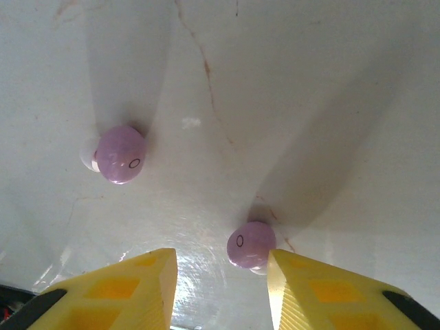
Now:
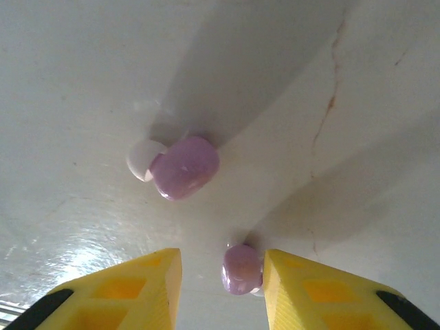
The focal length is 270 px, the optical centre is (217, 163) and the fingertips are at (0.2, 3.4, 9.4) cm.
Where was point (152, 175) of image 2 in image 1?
[98, 165]
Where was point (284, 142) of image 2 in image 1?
[192, 114]
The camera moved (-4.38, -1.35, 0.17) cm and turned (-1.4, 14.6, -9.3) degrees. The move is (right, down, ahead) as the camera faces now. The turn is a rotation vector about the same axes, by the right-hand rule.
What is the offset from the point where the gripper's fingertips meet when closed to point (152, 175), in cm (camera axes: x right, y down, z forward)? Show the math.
Same point in image 1: (98, 165)
Lens distortion: small
Corrected for the turn = (98, 165) rotated by (1.4, -14.6, 9.3) degrees = (5, 129)
Shift in x = 5 - 152 = -147 px
Pixels from centre = 5 - 217 = -212 px
Depth = (focal length * move right - pixels from centre * move ahead) / shift = (270 * (-4.38) - (-212) * 0.17) / (-147) = (-1182.6 - (-36.04)) / (-147) = -1146.56 / (-147) = 7.8 cm
Right of the camera = (x - centre x) * depth / focal length = (152 - 217) * 7.8 / 270 = -1.9 cm
Down from the camera = (y - centre y) * depth / focal length = (175 - 163) * 7.8 / 270 = 0.3 cm
Offset = (right, down, depth) - fingertips = (-1.9, 0.3, 7.8) - (0.2, 3.4, 9.4) = (-2.1, -3.1, -1.6) cm
Between the fingers? no
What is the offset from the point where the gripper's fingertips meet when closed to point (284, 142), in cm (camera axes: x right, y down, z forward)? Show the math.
Same point in image 1: (192, 114)
Lens distortion: small
Corrected for the turn = (192, 114) rotated by (1.4, -14.6, 9.3) degrees = (129, 95)
Shift in x = 129 - 284 = -155 px
Pixels from centre = 129 - 217 = -88 px
Depth = (focal length * move right - pixels from centre * move ahead) / shift = (270 * (-4.38) - (-88) * 0.17) / (-155) = (-1182.6 - (-14.96)) / (-155) = -1167.64 / (-155) = 7.5 cm
Right of the camera = (x - centre x) * depth / focal length = (284 - 217) * 7.5 / 270 = 1.9 cm
Down from the camera = (y - centre y) * depth / focal length = (142 - 163) * 7.5 / 270 = -0.6 cm
Offset = (right, down, depth) - fingertips = (1.9, -0.6, 7.5) - (0.2, 3.4, 9.4) = (1.7, -4.0, -1.9) cm
Between the fingers? no
